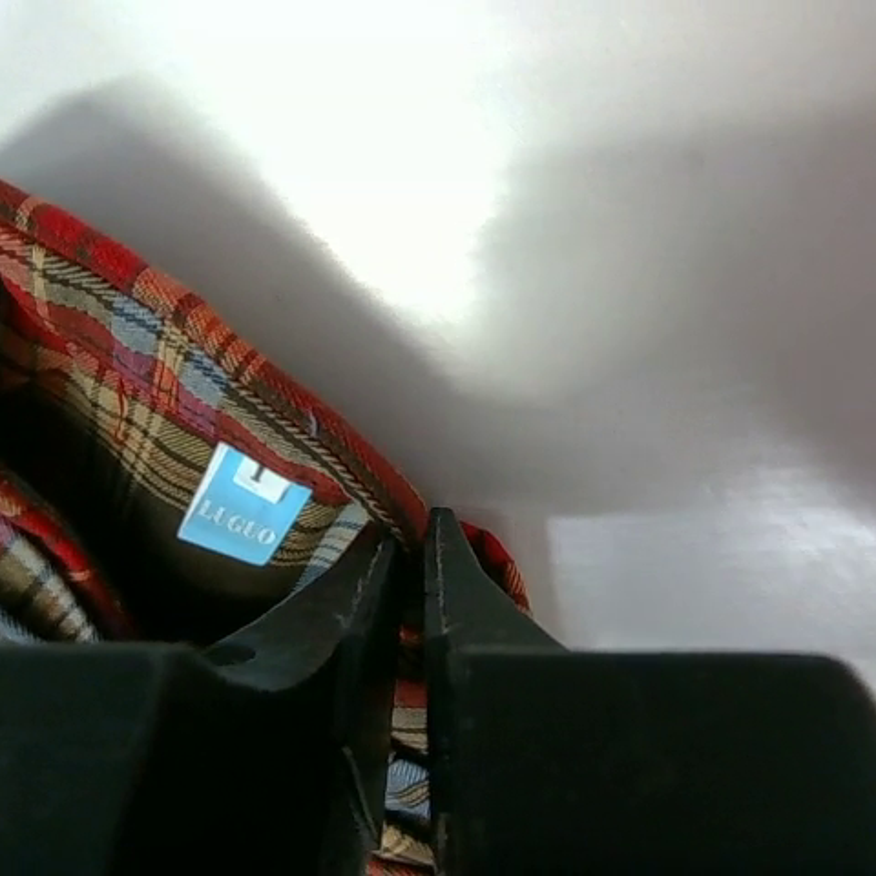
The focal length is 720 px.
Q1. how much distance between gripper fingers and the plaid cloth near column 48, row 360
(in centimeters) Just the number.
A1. 8.4

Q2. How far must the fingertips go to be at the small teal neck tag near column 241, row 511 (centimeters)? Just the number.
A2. 3.6

